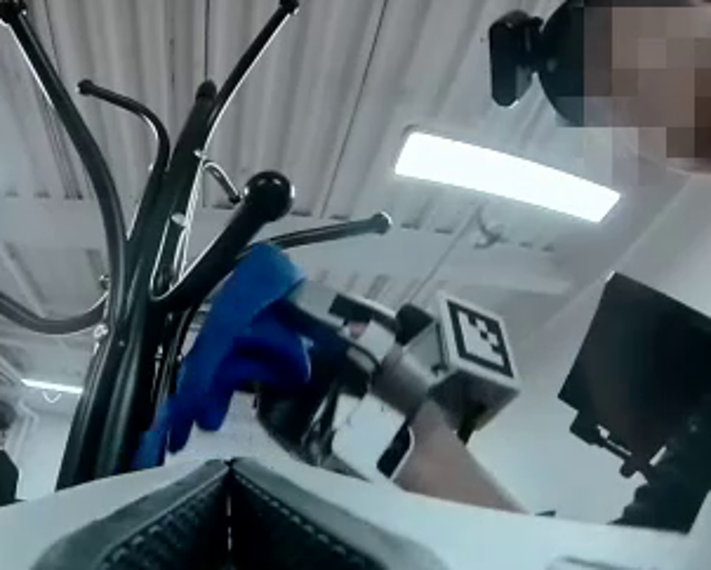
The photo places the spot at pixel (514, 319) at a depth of 339 cm.
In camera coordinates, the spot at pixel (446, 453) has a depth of 22 cm.
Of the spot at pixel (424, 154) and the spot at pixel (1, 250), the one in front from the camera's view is the spot at pixel (424, 154).
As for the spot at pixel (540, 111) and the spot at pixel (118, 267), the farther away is the spot at pixel (540, 111).
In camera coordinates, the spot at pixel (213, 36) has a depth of 133 cm.
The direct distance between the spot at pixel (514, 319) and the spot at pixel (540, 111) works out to 197 cm.
